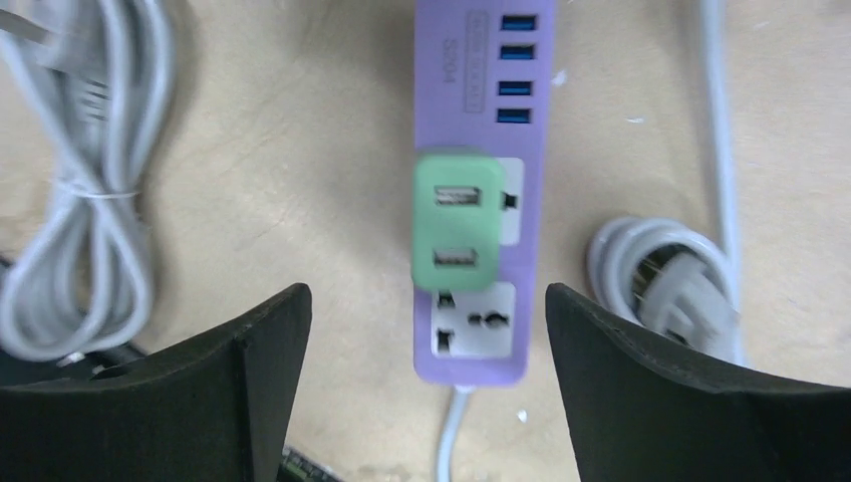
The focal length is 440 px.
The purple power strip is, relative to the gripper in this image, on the right.
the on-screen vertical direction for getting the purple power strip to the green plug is down
